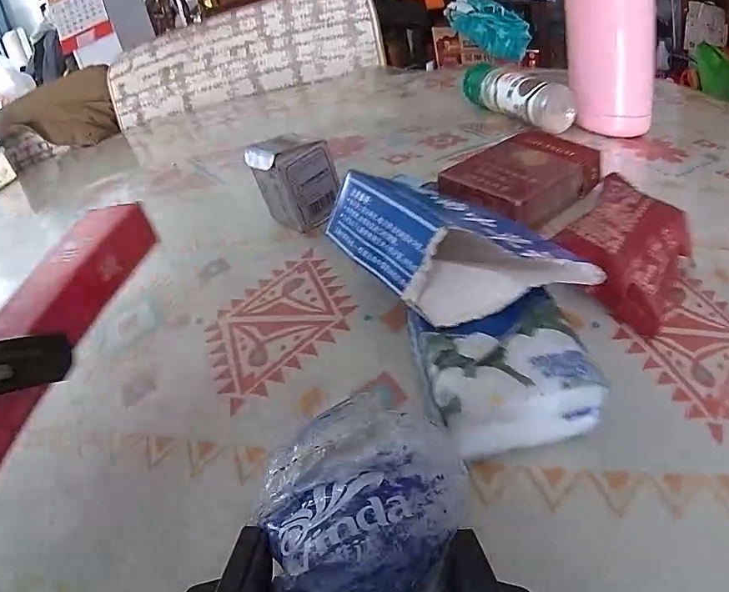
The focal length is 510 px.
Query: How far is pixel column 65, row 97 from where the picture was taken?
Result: The range from the camera to pixel column 65, row 97 is 28.3 inches.
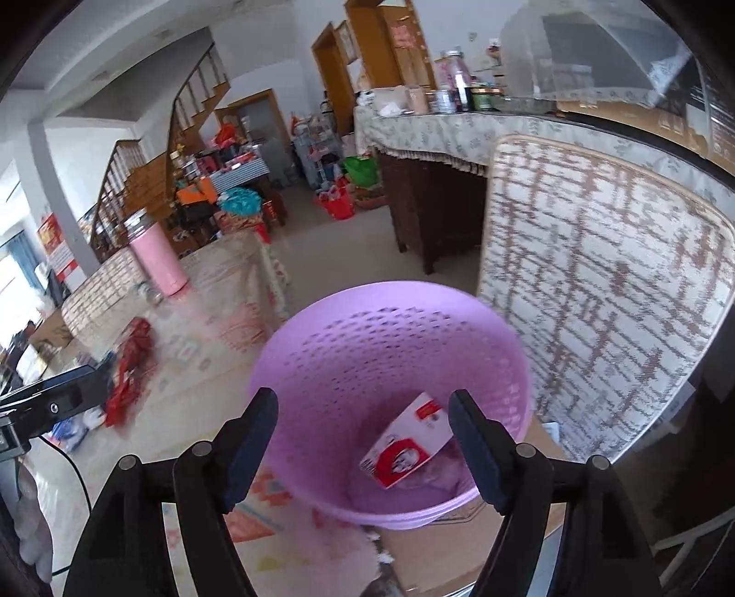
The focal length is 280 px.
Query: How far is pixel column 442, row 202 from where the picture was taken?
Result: The range from the camera to pixel column 442, row 202 is 53.1 inches.
